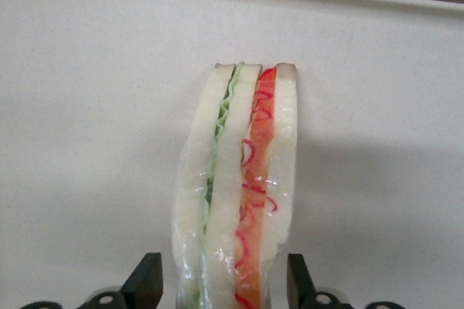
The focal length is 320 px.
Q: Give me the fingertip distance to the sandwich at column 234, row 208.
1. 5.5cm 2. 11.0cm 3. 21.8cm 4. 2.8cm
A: 1
